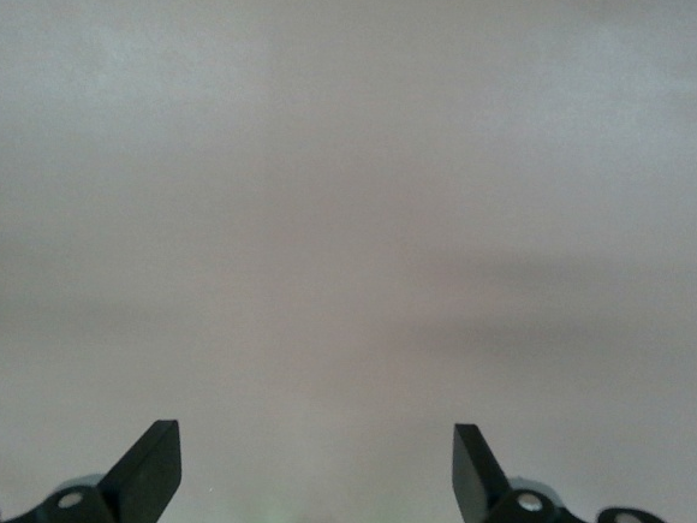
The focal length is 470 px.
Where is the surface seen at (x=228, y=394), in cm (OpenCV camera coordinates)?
(-15.5, 17.3, 60.1)

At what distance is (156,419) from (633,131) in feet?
2.24

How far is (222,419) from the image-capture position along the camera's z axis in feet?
2.00

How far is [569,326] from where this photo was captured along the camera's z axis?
1.917 feet

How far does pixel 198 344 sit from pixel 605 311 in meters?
0.51

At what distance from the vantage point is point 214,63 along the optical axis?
1.646 ft

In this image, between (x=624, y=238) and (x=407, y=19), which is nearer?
(x=407, y=19)

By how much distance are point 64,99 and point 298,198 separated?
276 millimetres

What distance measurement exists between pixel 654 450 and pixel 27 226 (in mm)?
859

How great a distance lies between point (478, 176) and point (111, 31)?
430mm

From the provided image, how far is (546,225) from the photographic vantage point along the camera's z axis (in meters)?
0.55

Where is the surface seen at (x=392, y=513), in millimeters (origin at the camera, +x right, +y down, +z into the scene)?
(62, 358, 652)

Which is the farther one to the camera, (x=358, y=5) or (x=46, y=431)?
(x=46, y=431)

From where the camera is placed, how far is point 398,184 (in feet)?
1.76

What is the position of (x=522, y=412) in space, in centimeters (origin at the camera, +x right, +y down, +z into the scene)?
(23.2, 20.2, 61.4)

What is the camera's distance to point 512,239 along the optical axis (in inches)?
21.85

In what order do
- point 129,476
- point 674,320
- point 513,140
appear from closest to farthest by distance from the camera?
point 129,476 < point 513,140 < point 674,320

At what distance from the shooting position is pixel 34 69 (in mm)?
501

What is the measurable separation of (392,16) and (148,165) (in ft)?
1.03

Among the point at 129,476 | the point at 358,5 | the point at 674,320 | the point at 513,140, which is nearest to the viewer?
the point at 129,476

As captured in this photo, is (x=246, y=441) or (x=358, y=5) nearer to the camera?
(x=358, y=5)

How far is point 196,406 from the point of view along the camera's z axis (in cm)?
60.4

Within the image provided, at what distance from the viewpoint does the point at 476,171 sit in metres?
0.53
